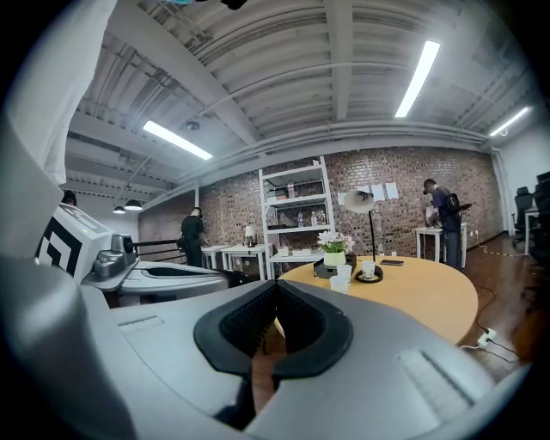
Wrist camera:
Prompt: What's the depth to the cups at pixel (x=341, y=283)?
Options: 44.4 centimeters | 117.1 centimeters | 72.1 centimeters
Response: 44.4 centimeters

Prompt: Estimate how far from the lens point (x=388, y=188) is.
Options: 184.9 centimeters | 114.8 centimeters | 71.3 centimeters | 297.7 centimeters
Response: 184.9 centimeters

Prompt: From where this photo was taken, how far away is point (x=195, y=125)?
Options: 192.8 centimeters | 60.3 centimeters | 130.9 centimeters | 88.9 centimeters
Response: 130.9 centimeters

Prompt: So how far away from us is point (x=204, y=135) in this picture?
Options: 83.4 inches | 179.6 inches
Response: 83.4 inches

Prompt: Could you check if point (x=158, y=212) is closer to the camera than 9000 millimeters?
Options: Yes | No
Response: Yes

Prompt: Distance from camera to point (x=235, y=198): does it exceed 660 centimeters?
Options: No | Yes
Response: No

